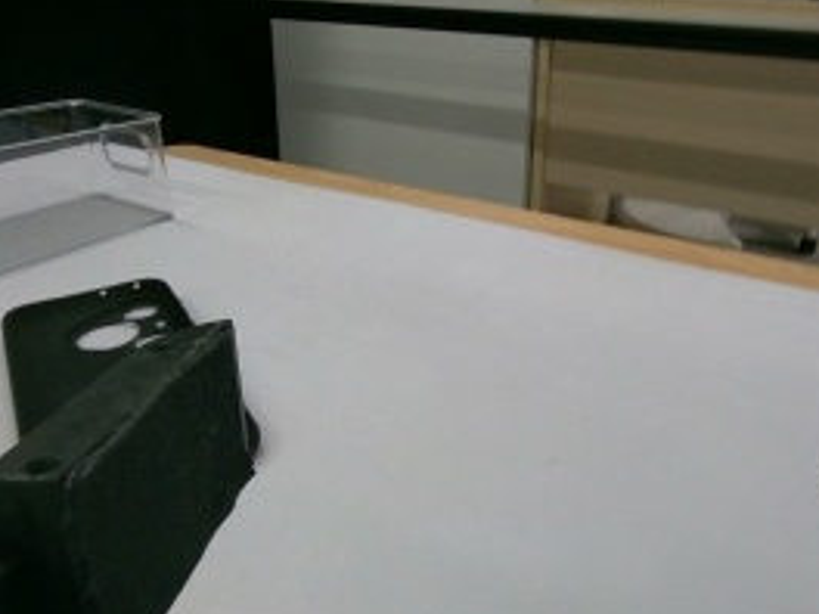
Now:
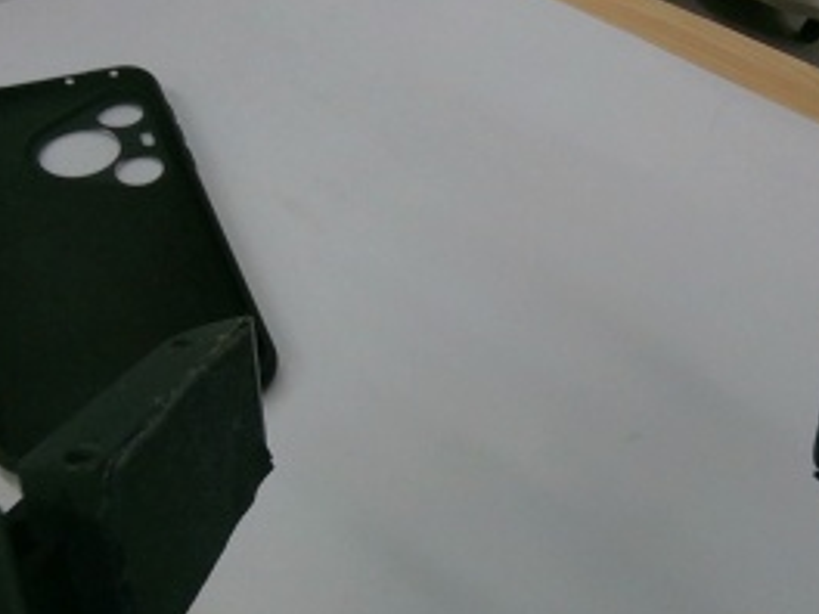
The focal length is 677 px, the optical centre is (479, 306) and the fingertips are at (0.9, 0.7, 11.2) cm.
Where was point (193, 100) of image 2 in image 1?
[195, 300]
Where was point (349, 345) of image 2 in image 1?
[322, 426]
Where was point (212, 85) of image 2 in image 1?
[211, 289]
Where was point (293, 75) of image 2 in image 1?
[273, 279]
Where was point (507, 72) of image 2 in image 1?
[450, 263]
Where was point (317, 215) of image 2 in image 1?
[295, 354]
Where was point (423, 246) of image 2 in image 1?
[383, 365]
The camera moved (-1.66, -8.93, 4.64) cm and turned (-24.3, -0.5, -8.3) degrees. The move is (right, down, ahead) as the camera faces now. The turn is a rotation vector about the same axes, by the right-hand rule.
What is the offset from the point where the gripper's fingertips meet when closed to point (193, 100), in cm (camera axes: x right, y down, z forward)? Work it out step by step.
In image 1: (195, 300)
Lens distortion: small
With the camera's turn undone = (195, 300) rotated by (24.3, 0.5, 8.3) degrees = (196, -53)
Disparity in y = -53 - 100 = -153 px
Pixels from centre = -53 - 306 = -359 px
Depth = (focal length × move down - pixels from centre × move ahead) / disparity = (677 × (-8.93) - (-359) × 4.64) / (-153) = (-6045.61 - (-1665.76)) / (-153) = -4379.85 / (-153) = 28.6 cm
Right of the camera = (x - centre x) × depth / focal length = (193 - 479) × 28.6 / 677 = -12.1 cm
Down from the camera = (y - centre y) × depth / focal length = (100 - 306) × 28.6 / 677 = -8.7 cm
From the fingertips = (right, down, depth) - fingertips = (-12.1, -8.7, 28.6) - (0.9, 0.7, 11.2) = (-13.0, -9.4, 17.4) cm
Between the fingers? no
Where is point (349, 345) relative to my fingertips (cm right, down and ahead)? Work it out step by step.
In image 1: (322, 426)
Lens distortion: small
With the camera's turn undone = (322, 426) rotated by (24.3, 0.5, 8.3) degrees = (330, 111)
Disparity in y = 111 - 345 = -234 px
Pixels from centre = 111 - 306 = -195 px
Depth = (focal length × move down - pixels from centre × move ahead) / disparity = (677 × (-8.93) - (-195) × 4.64) / (-234) = (-6045.61 - (-904.8)) / (-234) = -5140.81 / (-234) = 22.0 cm
Right of the camera = (x - centre x) × depth / focal length = (349 - 479) × 22.0 / 677 = -4.2 cm
Down from the camera = (y - centre y) × depth / focal length = (345 - 306) × 22.0 / 677 = 1.3 cm
From the fingertips = (right, down, depth) - fingertips = (-4.2, 1.3, 22.0) - (0.9, 0.7, 11.2) = (-5.1, 0.6, 10.8) cm
Between the fingers? no
